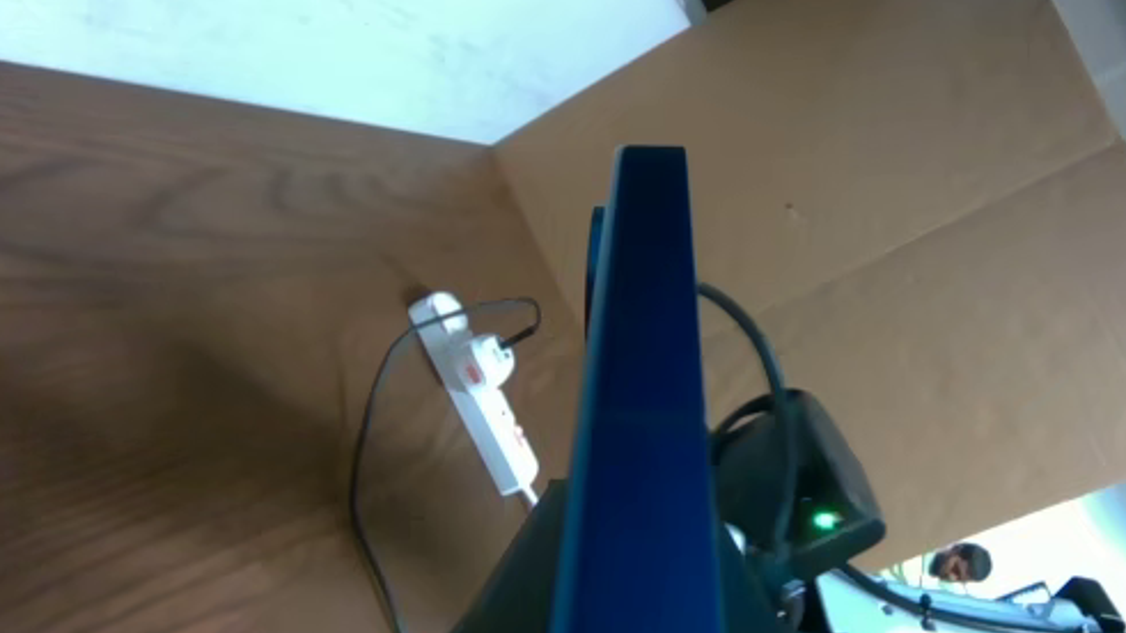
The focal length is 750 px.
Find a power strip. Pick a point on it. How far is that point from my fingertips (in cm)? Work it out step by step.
Where the fingertips would meet: pixel (626, 519), depth ≈ 9.5 cm
Power strip: pixel (473, 361), depth ≈ 68.8 cm
Ahead = object depth - fingertip depth = 68.8 - 9.5 = 59.3 cm
Right of the fingertips ≈ -14.7 cm
Down from the fingertips ≈ 6.4 cm
Distance = √(ahead² + right² + down²) = √(59.3² + (-14.7)² + 6.4²) = 61.4 cm
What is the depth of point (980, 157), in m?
0.973
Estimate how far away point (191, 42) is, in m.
0.521
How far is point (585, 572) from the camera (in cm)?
6.2
